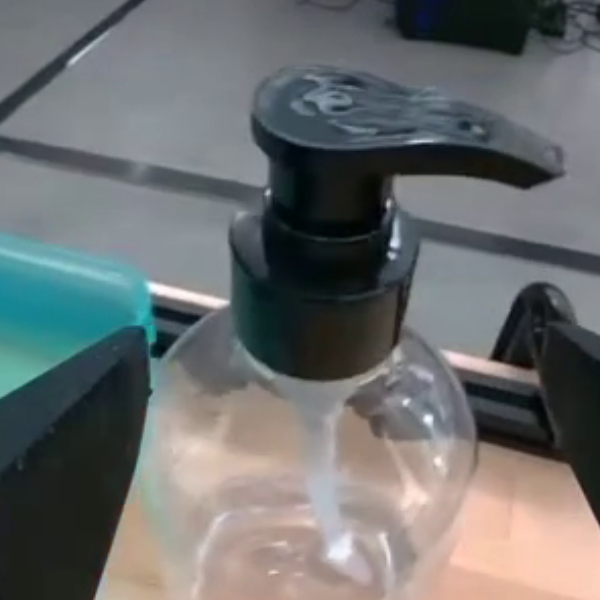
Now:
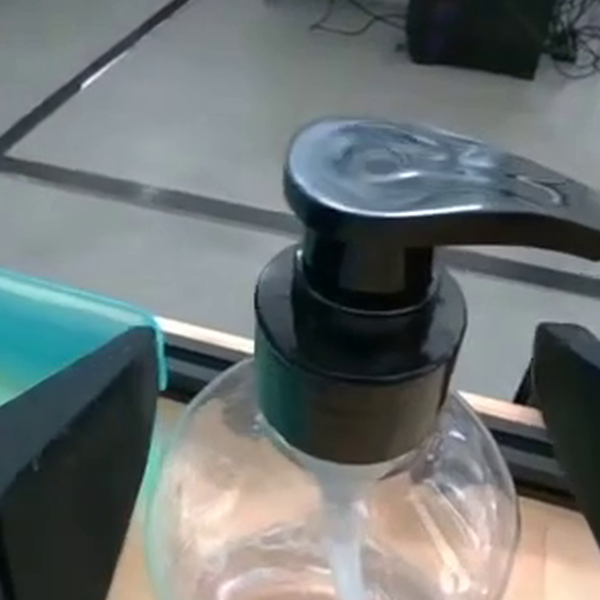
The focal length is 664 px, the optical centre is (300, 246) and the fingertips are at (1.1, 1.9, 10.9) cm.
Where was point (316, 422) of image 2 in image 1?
[286, 342]
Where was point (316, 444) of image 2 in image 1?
[288, 363]
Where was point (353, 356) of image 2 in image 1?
[318, 281]
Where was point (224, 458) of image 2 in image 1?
[209, 397]
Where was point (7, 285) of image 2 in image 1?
[1, 252]
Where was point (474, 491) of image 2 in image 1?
[434, 417]
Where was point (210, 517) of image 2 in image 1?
[199, 454]
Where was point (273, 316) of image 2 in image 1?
[247, 249]
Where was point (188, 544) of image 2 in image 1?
[180, 478]
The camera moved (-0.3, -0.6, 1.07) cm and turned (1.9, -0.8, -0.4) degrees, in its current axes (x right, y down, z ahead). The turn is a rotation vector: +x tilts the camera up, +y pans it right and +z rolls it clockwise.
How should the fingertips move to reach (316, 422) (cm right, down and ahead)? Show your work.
Same point in image 1: (286, 342)
Lens distortion: small
Without the rotation = (286, 342) rotated by (-1.9, 0.8, 0.4) degrees = (294, 365)
Parallax in y = 365 − 422 = -57 px
Pixels from centre = 365 − 246 = 119 px
Depth = (focal length × move down − pixels from centre × move ahead) ÷ parallax = (664 × (-0.6) − 119 × 1.07) ÷ (-57) = (-398.4 − 127.33) ÷ (-57) = -525.73 ÷ (-57) = 9.2 cm
Right of the camera = (x − centre x) × depth ÷ focal length = (316 − 300) × 9.2 ÷ 664 = 0.2 cm
Down from the camera = (y − centre y) × depth ÷ focal length = (422 − 246) × 9.2 ÷ 664 = 2.4 cm
From the fingertips = (right, down, depth) − fingertips = (0.2, 2.4, 9.2) − (1.1, 1.9, 10.9) = (-0.9, 0.5, -1.7) cm
Would closing now pinch that exact spot? yes
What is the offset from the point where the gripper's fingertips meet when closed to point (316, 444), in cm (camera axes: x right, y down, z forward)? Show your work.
Same point in image 1: (288, 363)
Lens distortion: small
Without the rotation = (288, 363) rotated by (-1.9, 0.8, 0.4) degrees = (296, 386)
Parallax in y = 386 − 444 = -58 px
Pixels from centre = 386 − 246 = 140 px
Depth = (focal length × move down − pixels from centre × move ahead) ÷ parallax = (664 × (-0.6) − 140 × 1.07) ÷ (-58) = (-398.4 − 149.8) ÷ (-58) = -548.2 ÷ (-58) = 9.5 cm
Right of the camera = (x − centre x) × depth ÷ focal length = (316 − 300) × 9.5 ÷ 664 = 0.2 cm
Down from the camera = (y − centre y) × depth ÷ focal length = (444 − 246) × 9.5 ÷ 664 = 2.8 cm
From the fingertips = (right, down, depth) − fingertips = (0.2, 2.8, 9.5) − (1.1, 1.9, 10.9) = (-0.9, 0.9, -1.4) cm
Would closing now pinch that exact spot? yes
